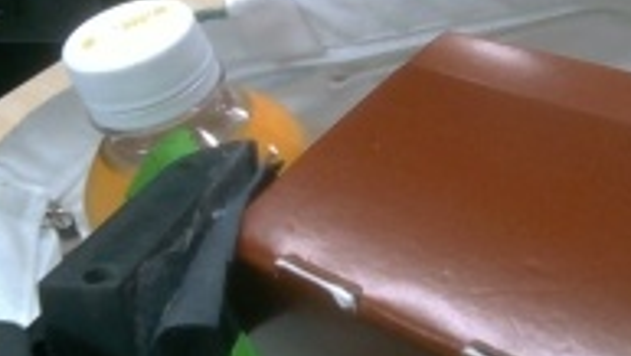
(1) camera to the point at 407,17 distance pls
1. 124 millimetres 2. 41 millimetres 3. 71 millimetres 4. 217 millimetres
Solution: 4
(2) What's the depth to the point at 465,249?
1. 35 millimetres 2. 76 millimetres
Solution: 2
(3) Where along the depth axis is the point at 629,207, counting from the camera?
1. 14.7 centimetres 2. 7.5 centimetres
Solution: 2
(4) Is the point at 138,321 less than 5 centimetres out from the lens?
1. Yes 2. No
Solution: 2
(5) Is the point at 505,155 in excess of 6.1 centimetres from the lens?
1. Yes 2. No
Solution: 1
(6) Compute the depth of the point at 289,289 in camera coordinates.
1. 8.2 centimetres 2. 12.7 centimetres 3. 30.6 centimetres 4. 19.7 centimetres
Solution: 1
